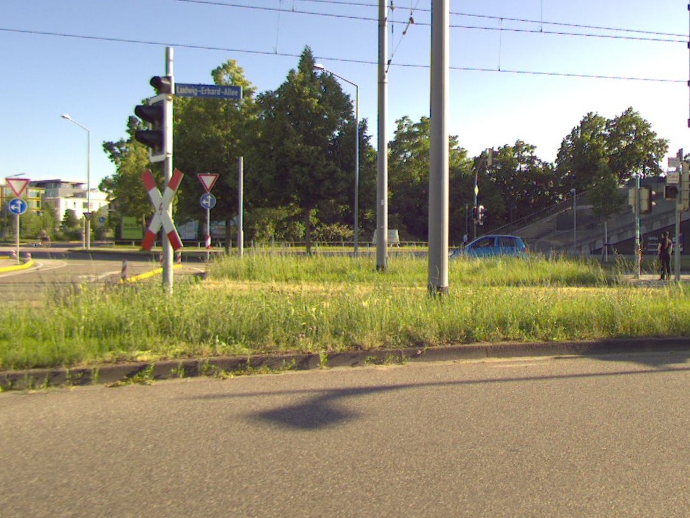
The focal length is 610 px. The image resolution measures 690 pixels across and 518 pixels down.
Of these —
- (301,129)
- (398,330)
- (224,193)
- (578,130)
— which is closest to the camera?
(398,330)

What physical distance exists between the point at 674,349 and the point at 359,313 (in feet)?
12.1

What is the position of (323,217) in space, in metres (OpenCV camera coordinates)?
(-2.27, -4.45, 67.99)

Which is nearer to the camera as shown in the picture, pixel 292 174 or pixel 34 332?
pixel 34 332

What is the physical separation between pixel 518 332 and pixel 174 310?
12.6ft

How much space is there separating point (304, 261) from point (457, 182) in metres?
56.3

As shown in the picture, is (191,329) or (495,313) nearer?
(191,329)

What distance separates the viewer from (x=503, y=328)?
7.00 meters

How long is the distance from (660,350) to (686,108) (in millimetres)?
46642

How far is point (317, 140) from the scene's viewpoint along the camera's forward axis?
38.1 metres

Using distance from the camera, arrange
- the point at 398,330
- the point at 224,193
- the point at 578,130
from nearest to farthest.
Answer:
the point at 398,330
the point at 224,193
the point at 578,130

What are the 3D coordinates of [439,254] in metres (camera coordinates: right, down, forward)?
(1.51, -0.07, 9.52)

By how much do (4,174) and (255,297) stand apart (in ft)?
69.7

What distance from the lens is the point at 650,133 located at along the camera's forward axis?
72.8 metres

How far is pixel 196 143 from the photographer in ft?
139

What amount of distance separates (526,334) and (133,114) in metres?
64.2

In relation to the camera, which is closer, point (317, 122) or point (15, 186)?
point (15, 186)

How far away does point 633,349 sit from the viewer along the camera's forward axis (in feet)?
22.2

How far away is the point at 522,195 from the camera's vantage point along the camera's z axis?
76.1m

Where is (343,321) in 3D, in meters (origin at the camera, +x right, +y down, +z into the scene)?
(-0.01, 0.67, 6.95)

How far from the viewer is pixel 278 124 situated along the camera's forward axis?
37.0 meters

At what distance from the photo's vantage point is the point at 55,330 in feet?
19.9

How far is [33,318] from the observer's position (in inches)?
262
